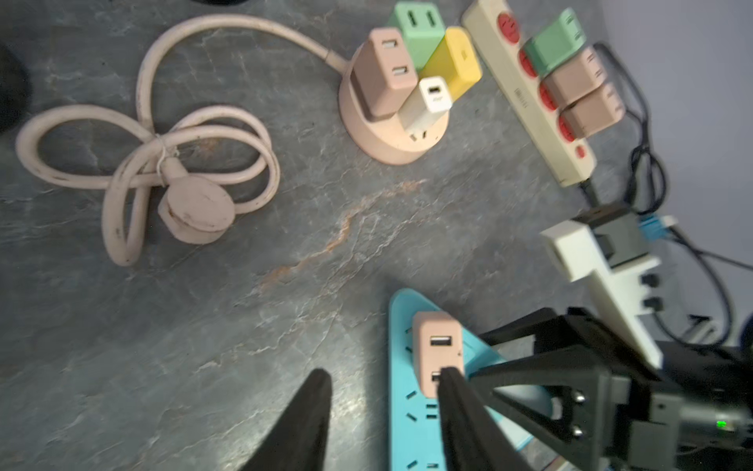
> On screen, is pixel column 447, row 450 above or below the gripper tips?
Below
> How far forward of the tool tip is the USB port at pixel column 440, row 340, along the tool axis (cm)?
Approx. 4.3 centimetres
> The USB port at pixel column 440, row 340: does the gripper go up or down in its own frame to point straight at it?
Down
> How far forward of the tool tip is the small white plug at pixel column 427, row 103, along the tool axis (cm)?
Approx. 15.3 centimetres
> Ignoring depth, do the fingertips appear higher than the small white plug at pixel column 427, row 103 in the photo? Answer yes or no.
No
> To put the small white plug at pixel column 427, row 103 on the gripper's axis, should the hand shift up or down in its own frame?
Up
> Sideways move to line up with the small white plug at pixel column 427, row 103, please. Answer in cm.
3.6 centimetres right
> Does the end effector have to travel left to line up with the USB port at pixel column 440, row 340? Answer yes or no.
No
